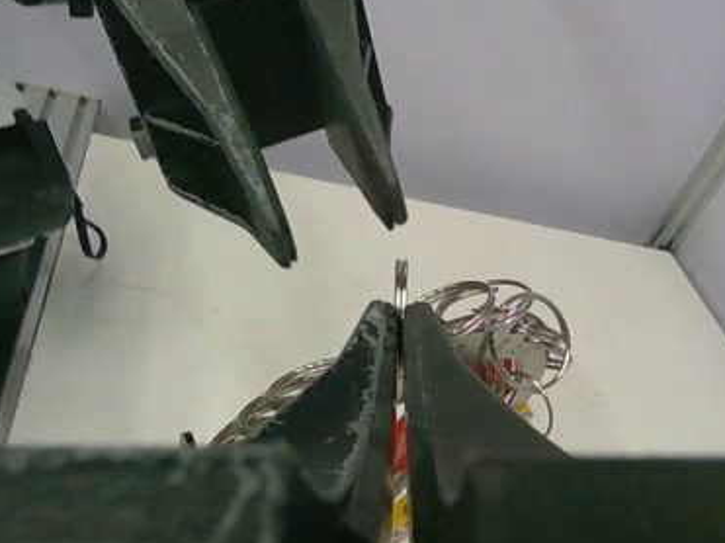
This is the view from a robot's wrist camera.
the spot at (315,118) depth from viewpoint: 9.7 in
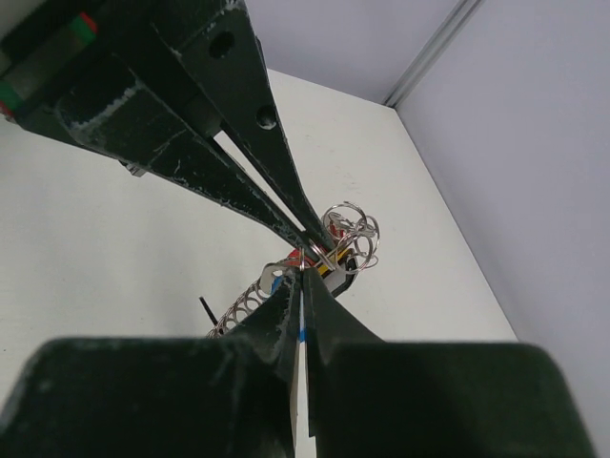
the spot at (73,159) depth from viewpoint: 15.4 in
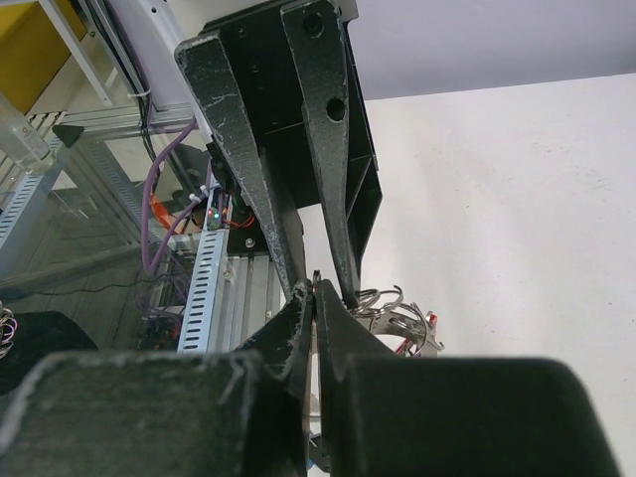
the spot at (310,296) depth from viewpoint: 4.8 in
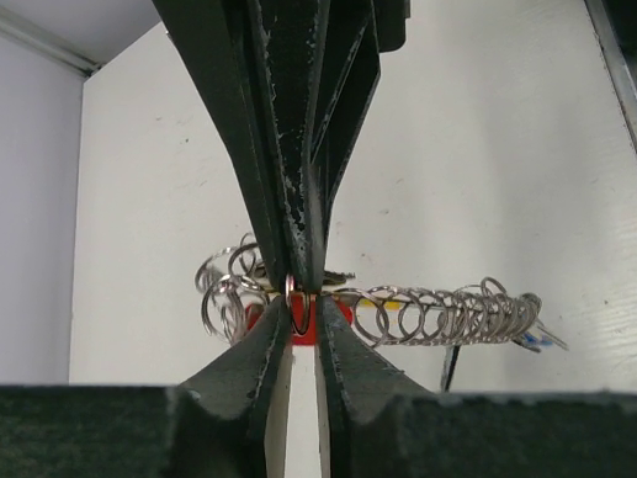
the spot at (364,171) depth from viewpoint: 17.7 in
